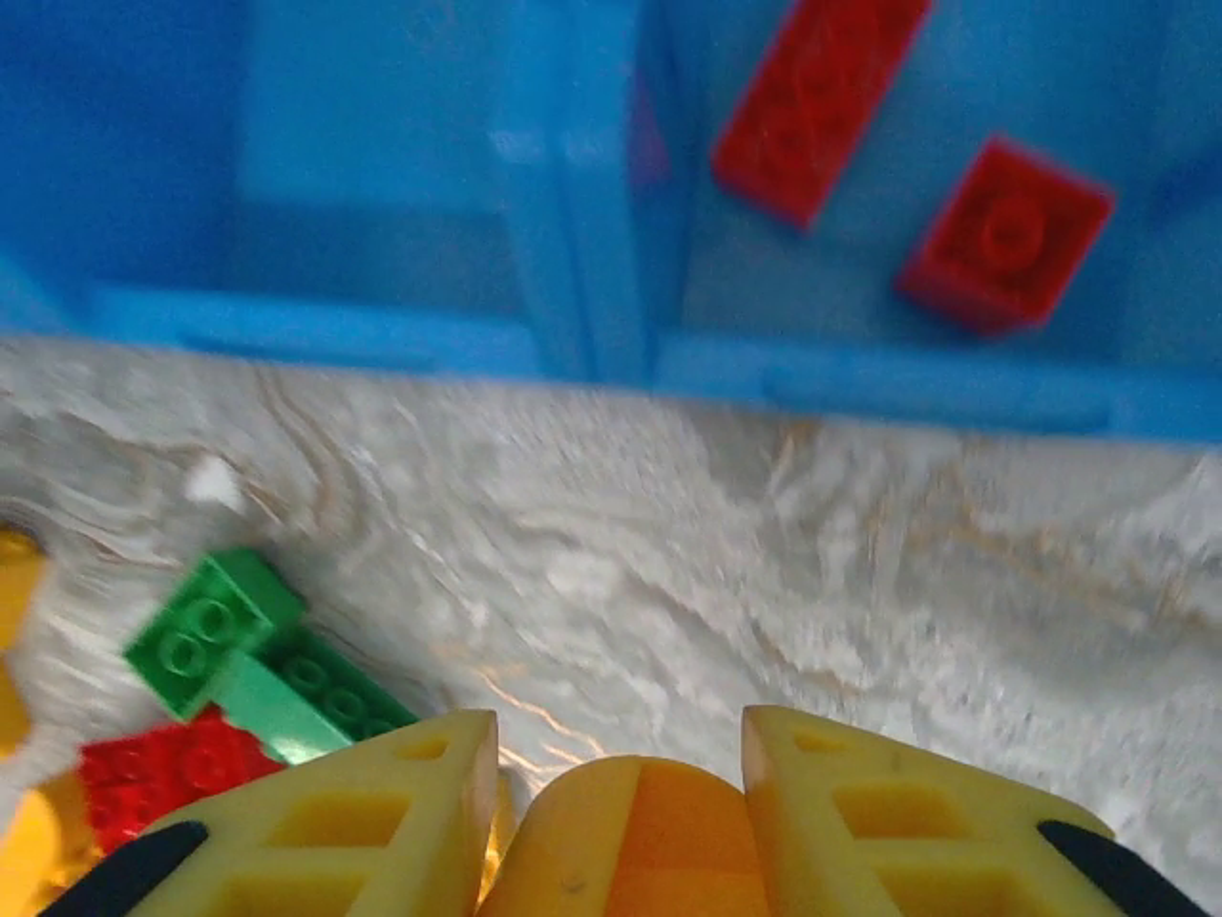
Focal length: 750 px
distance the red lego seen at <995, 266> to the yellow lego seen at <48, 849>: 32.7 cm
width (the red lego seen at <995, 266>): 3.2 cm
distance camera to the red lego seen at <995, 266>: 17.8 cm
the yellow lego seen at <48, 849> observed depth: 23.7 cm
